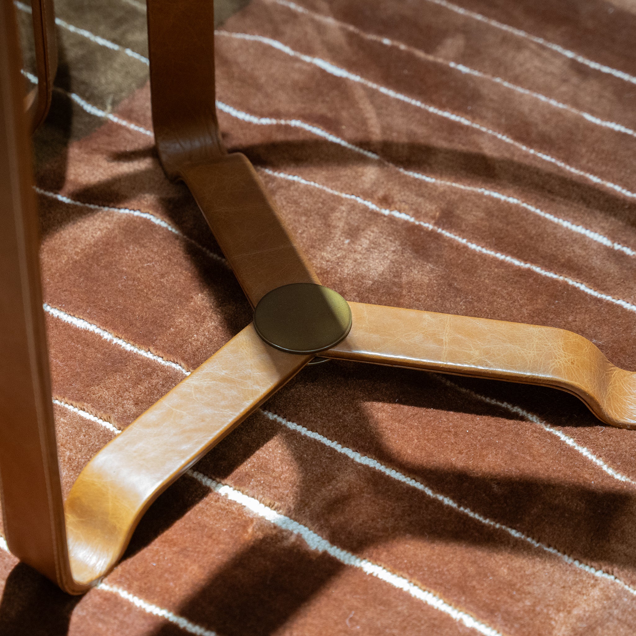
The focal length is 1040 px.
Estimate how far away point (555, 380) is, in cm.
89.2
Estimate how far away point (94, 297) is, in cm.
98.8
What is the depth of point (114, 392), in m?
0.92
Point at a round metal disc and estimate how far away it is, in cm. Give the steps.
Pixel: (302, 318)
Endpoints: (254, 318), (350, 318)
Span in pixels = 350 − 254 = 96 px
Physical span ≈ 8.5 cm
Distance from the camera = focal length × physical span / span in pixels = 1040 × 8.5 / 96 = 92.1 cm
